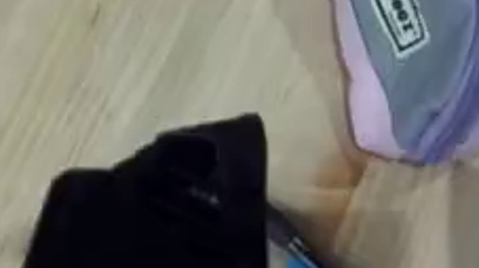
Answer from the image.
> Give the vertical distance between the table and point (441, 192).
0.000 m
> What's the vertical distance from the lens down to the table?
0.350 m
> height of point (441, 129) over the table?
0.053 m
